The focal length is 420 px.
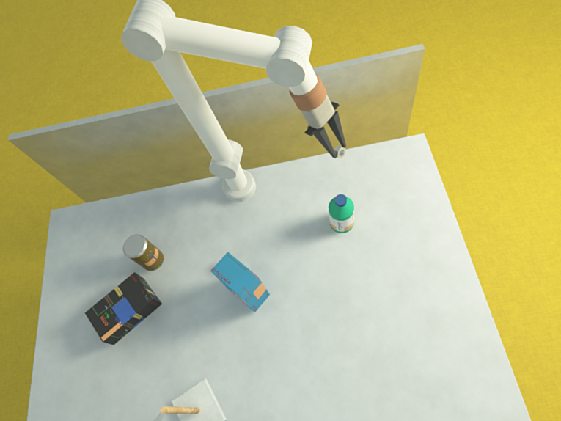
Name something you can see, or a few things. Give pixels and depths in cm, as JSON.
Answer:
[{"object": "box", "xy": [240, 282], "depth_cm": 97.4}, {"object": "bottle", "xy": [341, 213], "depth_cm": 107.1}, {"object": "can", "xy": [143, 252], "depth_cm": 110.0}]

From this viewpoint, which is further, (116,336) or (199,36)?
(116,336)

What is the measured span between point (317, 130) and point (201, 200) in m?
0.51

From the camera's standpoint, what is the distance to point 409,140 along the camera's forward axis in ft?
4.14

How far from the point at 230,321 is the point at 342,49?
73.45 inches

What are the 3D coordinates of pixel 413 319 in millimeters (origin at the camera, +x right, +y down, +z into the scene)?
(328, 268, 1043)

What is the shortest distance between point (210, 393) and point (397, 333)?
475mm

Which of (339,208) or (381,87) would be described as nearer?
(339,208)

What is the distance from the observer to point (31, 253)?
2.15 meters

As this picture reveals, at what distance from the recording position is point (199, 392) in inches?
40.50

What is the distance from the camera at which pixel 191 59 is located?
2575 millimetres

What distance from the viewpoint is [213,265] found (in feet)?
3.88

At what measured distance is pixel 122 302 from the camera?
43.73 inches

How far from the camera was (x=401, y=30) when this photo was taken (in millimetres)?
2429

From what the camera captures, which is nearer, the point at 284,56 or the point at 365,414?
the point at 284,56

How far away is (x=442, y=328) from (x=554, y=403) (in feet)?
2.96

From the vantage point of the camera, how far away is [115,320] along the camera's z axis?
1092 millimetres

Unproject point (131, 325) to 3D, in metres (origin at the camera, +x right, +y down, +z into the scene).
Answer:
(-0.393, 0.303, 1.118)
